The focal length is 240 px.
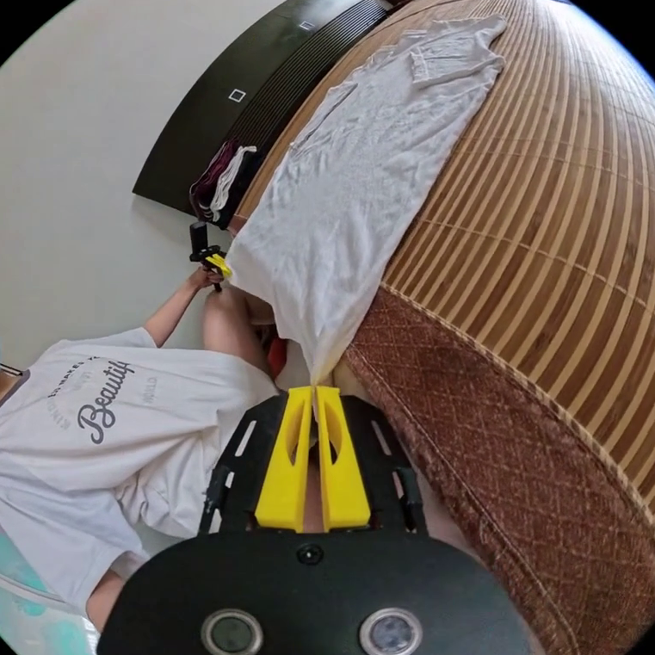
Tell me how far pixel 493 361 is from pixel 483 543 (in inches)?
3.82

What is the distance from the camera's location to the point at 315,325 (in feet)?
0.828

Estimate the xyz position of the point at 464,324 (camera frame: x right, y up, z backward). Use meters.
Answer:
(0.087, 0.004, -0.140)

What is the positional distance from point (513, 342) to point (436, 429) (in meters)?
0.067

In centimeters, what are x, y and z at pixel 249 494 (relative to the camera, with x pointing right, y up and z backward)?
(-2.3, -4.8, -5.7)

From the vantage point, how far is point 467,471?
0.330 ft

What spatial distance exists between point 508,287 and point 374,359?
0.110m

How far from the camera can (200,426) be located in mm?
374

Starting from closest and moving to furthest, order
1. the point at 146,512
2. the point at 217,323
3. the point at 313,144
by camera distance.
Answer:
1. the point at 146,512
2. the point at 313,144
3. the point at 217,323

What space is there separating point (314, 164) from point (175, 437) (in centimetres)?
57.7

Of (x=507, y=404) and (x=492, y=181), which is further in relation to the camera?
(x=492, y=181)

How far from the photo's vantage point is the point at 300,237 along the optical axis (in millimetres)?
361

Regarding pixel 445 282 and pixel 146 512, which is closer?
pixel 445 282

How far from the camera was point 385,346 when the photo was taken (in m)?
0.187

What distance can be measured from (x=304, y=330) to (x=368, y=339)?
0.105m

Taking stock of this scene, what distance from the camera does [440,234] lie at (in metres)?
0.180

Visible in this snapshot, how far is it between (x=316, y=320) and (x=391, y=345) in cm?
9.6

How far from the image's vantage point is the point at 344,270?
10.01 inches

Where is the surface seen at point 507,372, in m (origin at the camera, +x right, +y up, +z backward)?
(0.097, -0.021, -0.107)

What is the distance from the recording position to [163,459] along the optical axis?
13.04 inches

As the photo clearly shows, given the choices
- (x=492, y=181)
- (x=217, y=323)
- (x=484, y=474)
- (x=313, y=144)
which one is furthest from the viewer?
(x=217, y=323)

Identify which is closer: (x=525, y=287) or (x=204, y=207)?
(x=525, y=287)

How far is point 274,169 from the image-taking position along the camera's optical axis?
27.39 inches
